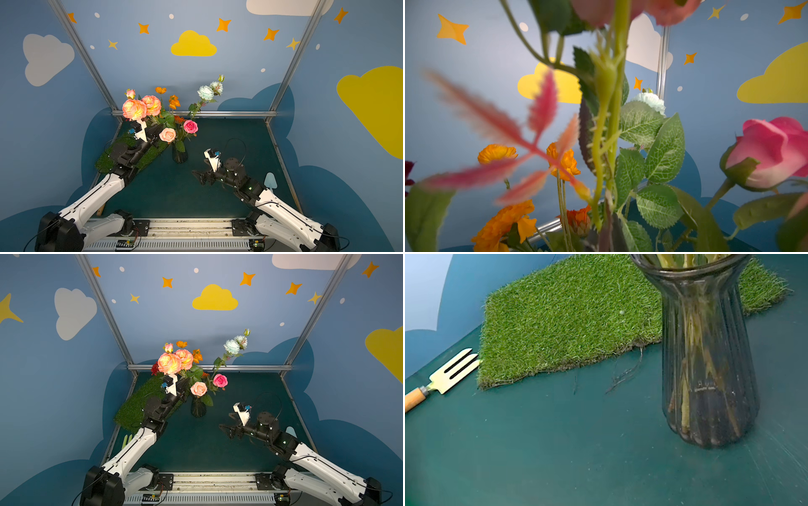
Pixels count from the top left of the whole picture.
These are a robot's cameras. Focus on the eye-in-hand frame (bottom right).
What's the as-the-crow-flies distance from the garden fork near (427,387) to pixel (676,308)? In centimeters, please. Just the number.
50.7

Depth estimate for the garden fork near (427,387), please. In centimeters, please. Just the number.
60.2

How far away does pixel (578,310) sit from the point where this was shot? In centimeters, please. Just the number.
63.4

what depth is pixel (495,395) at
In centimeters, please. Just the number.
54.6

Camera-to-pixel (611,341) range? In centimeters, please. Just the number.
54.7

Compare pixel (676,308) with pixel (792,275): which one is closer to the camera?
pixel (676,308)

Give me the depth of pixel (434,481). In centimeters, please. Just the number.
45.8

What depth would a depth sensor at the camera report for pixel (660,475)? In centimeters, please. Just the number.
38.0

